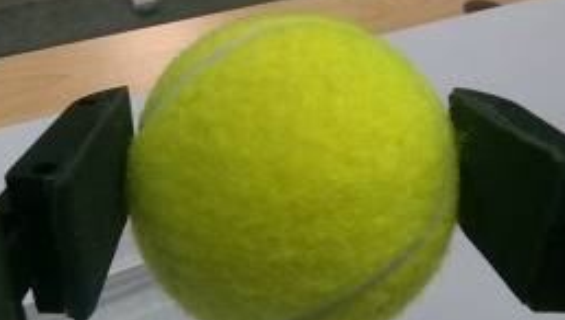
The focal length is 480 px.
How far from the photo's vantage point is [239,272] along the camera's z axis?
7.0 cm

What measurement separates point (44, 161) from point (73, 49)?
369 millimetres

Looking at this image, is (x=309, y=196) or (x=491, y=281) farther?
(x=491, y=281)

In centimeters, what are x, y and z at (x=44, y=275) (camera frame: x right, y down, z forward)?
(-3.8, 1.9, 7.5)

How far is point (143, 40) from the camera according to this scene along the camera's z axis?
415 mm

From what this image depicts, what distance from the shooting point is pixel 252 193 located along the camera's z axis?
2.67 inches

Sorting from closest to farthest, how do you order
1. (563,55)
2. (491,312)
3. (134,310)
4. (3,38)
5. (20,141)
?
(134,310)
(491,312)
(20,141)
(563,55)
(3,38)

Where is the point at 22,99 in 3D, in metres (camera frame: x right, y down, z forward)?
(-0.200, -0.046, 0.355)

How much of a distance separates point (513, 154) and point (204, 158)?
0.171 feet

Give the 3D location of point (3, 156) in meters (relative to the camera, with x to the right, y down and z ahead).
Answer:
(-0.178, -0.002, 0.293)

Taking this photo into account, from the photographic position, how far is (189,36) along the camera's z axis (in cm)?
42.3

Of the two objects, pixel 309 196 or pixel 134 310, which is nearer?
pixel 309 196

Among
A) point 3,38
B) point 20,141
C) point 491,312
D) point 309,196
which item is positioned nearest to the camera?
point 309,196

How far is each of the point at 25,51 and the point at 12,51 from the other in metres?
0.038

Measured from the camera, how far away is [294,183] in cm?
6.7

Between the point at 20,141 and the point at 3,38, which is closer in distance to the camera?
the point at 20,141

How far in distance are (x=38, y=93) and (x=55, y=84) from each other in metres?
0.015

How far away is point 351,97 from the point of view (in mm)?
71

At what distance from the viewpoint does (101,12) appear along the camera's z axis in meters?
1.554

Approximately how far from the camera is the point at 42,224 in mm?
70

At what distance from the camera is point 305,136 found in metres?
0.067

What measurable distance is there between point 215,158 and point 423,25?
40.1cm

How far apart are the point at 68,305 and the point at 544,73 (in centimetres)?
41.7
